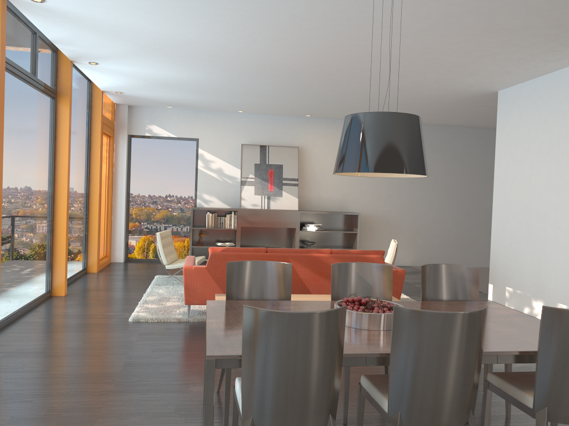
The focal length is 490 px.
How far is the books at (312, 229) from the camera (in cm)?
1009.8
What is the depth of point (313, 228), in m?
10.078
